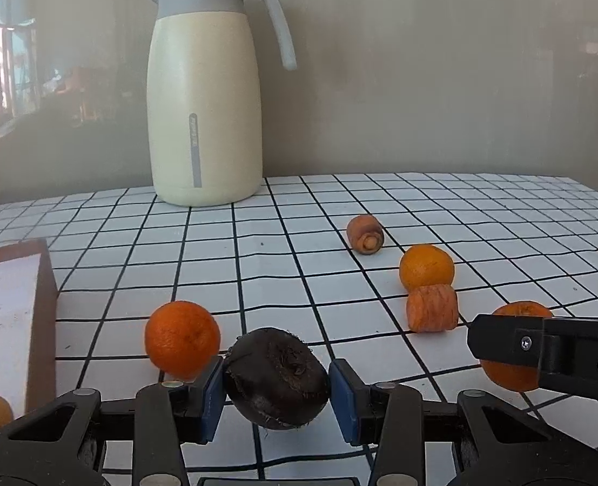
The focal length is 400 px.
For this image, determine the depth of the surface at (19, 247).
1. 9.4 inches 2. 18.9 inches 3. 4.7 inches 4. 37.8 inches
1
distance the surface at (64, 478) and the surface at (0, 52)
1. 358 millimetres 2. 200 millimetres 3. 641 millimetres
3
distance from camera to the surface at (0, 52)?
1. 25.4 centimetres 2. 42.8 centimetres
2
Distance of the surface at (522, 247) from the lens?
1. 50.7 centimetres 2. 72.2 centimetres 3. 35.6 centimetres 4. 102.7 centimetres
3
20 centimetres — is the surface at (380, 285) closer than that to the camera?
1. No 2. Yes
1
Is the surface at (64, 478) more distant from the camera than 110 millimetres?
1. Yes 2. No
2
